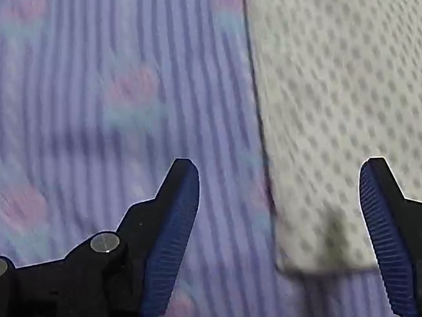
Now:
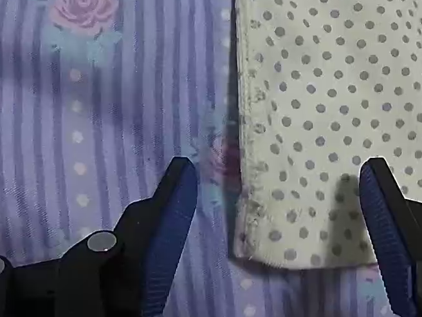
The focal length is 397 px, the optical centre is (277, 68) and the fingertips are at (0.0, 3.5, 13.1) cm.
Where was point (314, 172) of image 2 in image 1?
[333, 193]
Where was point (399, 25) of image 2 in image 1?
[393, 60]
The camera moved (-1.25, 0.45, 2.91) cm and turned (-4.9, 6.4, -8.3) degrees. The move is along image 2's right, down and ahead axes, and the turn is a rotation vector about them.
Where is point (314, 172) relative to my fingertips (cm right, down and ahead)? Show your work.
In image 1: (333, 193)
Lens distortion: small
Without the rotation = (333, 193) rotated by (4.9, -6.4, 8.3) degrees = (272, 159)
Shift in x = 272 - 314 = -42 px
Pixels from centre = 272 - 277 = -5 px
Depth = (focal length * move right - pixels from centre * move ahead) / shift = (397 * (-1.25) - (-5) * 2.91) / (-42) = (-496.25 - (-14.55)) / (-42) = -481.7 / (-42) = 11.5 cm
Right of the camera = (x - centre x) * depth / focal length = (314 - 277) * 11.5 / 397 = 1.1 cm
Down from the camera = (y - centre y) * depth / focal length = (172 - 68) * 11.5 / 397 = 3.0 cm
From the fingertips = (right, down, depth) - fingertips = (1.1, 3.0, 11.5) - (0.0, 3.5, 13.1) = (1.1, -0.5, -1.6) cm
Between the fingers? yes
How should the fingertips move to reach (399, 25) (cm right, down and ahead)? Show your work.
In image 1: (393, 60)
Lens distortion: small
Without the rotation = (393, 60) rotated by (4.9, -6.4, 8.3) degrees = (349, 40)
Shift in x = 349 - 399 = -50 px
Pixels from centre = 349 - 277 = 72 px
Depth = (focal length * move right - pixels from centre * move ahead) / shift = (397 * (-1.25) - 72 * 2.91) / (-50) = (-496.25 - 209.52) / (-50) = -705.77 / (-50) = 14.1 cm
Right of the camera ≈ 4.5 cm
Down from the camera ≈ -1.6 cm
From the fingertips = (right, down, depth) - fingertips = (4.5, -1.6, 14.1) - (0.0, 3.5, 13.1) = (4.5, -5.1, 1.0) cm
Between the fingers? no
